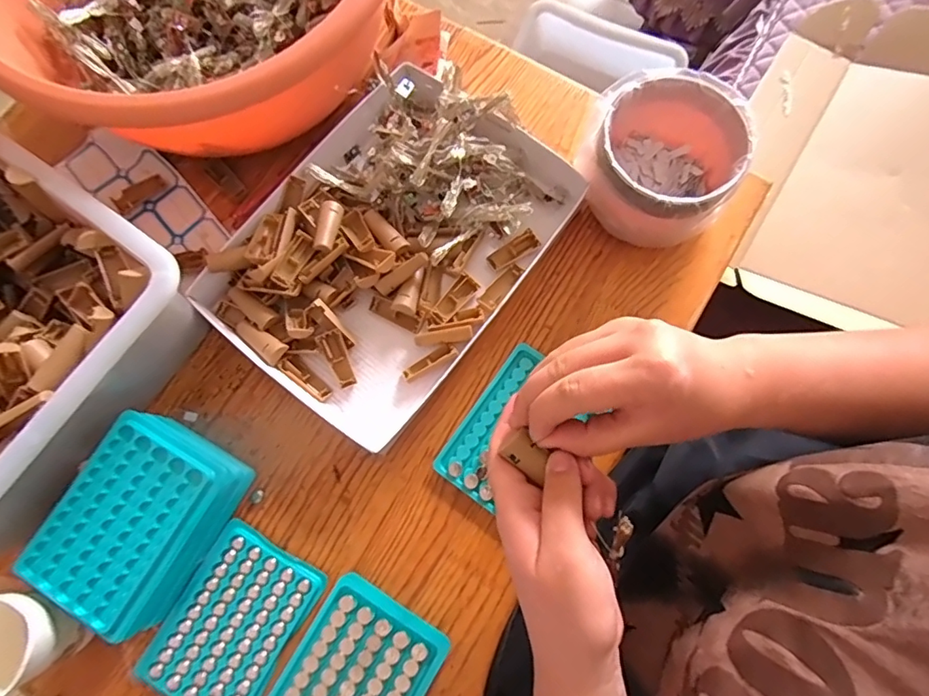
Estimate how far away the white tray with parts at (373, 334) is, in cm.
44.6
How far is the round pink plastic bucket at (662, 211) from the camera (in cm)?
43.2
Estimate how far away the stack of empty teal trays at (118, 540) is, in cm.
38.4
